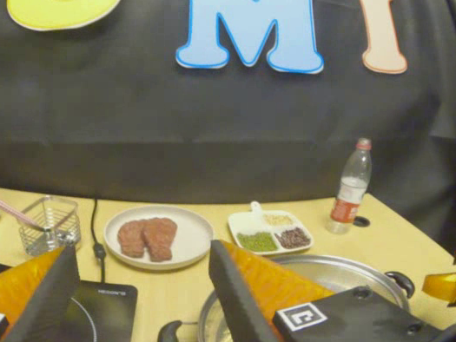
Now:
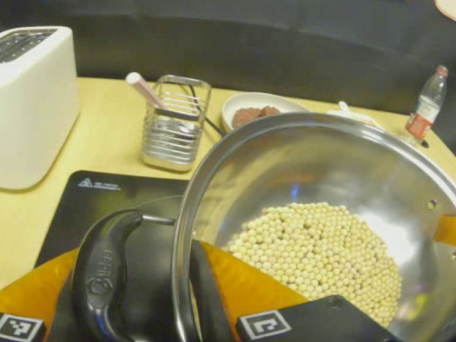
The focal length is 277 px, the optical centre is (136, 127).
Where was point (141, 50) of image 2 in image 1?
[51, 169]
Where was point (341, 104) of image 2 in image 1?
[253, 204]
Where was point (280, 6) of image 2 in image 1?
[172, 120]
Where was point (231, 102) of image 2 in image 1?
[120, 217]
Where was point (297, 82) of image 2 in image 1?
[203, 188]
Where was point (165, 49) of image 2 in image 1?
[71, 167]
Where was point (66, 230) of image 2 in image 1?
out of view
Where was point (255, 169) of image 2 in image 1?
hidden
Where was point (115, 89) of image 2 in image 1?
[34, 200]
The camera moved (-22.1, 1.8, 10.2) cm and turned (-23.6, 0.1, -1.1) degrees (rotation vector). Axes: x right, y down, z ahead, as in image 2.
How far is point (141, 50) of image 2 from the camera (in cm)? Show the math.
Match in image 1: (51, 169)
Lens distortion: too large to triangulate
Depth by eye ≈ 57.9 cm
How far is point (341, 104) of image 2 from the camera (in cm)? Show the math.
Match in image 1: (253, 204)
Lens distortion: too large to triangulate
Depth by eye ≈ 56.1 cm
